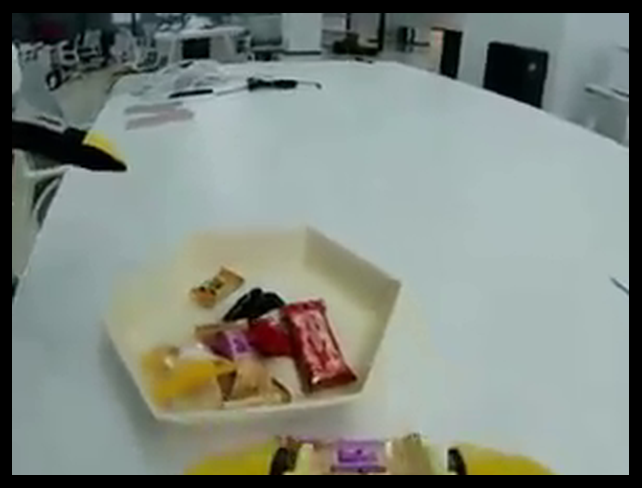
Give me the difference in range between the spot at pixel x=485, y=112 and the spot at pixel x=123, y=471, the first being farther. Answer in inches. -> 32.5
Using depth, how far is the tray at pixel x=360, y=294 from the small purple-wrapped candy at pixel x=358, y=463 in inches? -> 6.2
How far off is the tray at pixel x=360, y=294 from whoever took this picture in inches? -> 13.7
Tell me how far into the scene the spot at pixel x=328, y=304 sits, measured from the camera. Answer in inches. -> 13.6
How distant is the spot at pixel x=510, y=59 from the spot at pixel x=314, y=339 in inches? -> 110.9
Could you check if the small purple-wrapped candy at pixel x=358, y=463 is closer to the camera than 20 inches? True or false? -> True.
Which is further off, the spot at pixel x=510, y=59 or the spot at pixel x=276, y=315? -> spot at pixel x=510, y=59
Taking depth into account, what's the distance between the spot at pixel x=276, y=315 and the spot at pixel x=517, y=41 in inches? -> 119.6
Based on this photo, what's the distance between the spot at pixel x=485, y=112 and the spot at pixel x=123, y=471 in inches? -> 43.0
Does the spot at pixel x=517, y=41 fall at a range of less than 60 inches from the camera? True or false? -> False.
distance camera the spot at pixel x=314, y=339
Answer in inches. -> 11.5
